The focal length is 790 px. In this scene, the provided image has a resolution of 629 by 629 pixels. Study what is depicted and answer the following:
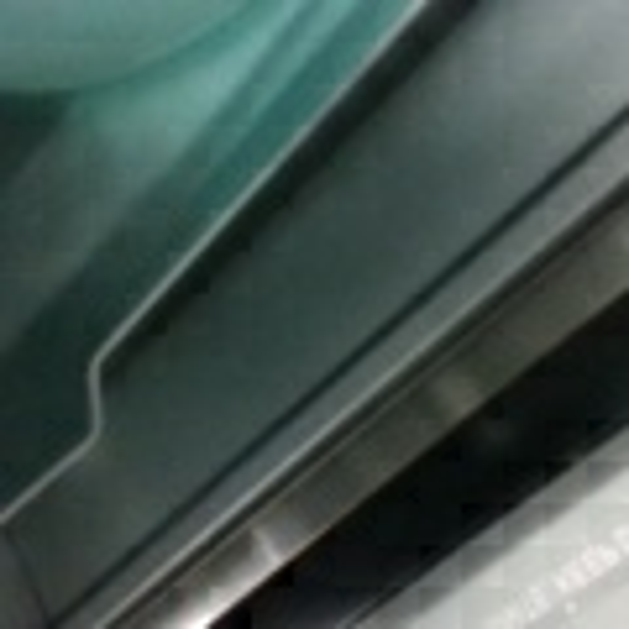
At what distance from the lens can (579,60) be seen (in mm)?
136

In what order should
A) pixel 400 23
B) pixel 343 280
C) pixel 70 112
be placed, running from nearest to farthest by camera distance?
1. pixel 400 23
2. pixel 70 112
3. pixel 343 280

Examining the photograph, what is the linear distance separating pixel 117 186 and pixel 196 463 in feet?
0.247

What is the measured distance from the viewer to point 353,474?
0.154m

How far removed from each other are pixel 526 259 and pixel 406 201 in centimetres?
2.6

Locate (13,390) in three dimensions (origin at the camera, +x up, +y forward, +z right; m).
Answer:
(-0.007, 0.113, -0.046)

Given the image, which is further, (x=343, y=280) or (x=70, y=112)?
(x=343, y=280)

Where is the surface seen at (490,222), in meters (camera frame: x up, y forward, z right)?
(0.021, 0.142, 0.027)

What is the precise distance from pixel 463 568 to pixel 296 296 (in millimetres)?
61

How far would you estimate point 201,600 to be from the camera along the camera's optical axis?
16.7 cm

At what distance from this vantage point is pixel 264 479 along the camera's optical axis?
0.159 metres

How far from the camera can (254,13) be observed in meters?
0.094

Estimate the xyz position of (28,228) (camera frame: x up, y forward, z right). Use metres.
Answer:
(0.016, 0.116, -0.045)

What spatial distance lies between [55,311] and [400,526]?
74mm

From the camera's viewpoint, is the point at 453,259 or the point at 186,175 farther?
the point at 453,259

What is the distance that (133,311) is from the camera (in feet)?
0.292

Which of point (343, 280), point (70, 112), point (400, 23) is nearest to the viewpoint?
point (400, 23)

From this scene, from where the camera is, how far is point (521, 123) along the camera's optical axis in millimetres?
140

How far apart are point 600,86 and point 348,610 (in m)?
0.105

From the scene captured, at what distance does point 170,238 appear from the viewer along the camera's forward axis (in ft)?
0.314

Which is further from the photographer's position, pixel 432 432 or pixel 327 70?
pixel 432 432

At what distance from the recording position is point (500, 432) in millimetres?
142

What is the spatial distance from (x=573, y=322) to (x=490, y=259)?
18 millimetres
